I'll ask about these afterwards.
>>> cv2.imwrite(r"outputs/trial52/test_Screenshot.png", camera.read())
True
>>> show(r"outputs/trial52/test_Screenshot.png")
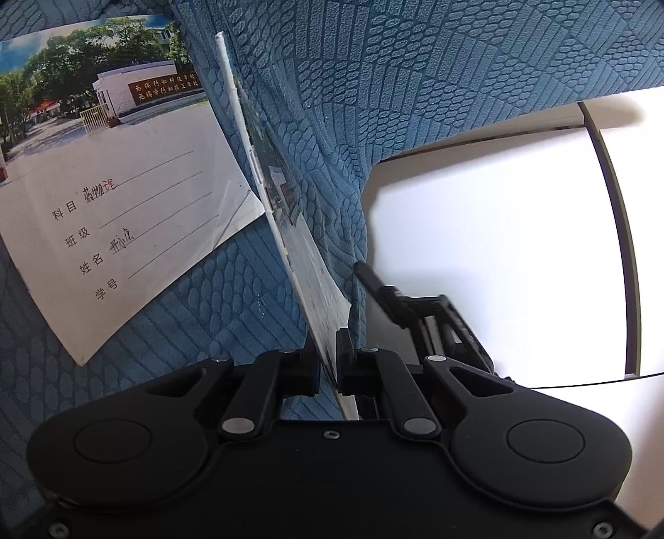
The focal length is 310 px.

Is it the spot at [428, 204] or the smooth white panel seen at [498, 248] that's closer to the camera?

The smooth white panel seen at [498, 248]

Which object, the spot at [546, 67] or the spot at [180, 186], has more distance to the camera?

The spot at [546, 67]

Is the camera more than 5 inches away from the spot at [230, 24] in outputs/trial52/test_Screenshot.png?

Yes

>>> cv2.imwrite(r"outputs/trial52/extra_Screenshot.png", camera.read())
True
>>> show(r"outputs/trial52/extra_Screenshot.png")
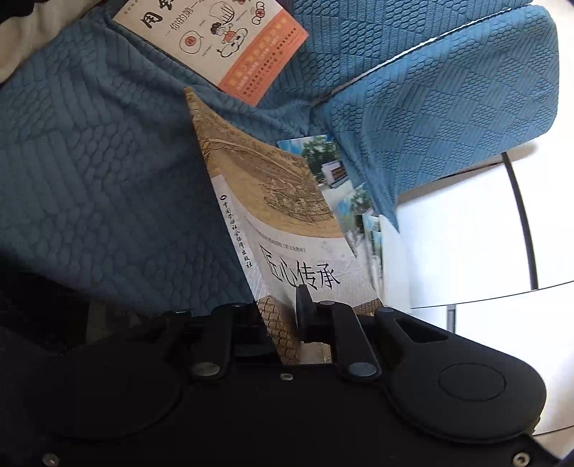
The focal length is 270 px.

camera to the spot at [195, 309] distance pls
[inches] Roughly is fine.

8 inches

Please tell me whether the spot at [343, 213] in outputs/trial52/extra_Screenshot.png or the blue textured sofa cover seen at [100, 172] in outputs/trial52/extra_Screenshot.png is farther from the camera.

The spot at [343, 213] in outputs/trial52/extra_Screenshot.png

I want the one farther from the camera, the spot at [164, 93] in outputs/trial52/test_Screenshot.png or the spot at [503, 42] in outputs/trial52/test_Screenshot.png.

The spot at [503, 42] in outputs/trial52/test_Screenshot.png

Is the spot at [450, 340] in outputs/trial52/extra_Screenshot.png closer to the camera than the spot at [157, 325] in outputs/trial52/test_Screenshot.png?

Yes

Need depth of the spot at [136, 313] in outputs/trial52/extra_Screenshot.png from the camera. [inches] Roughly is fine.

7 inches

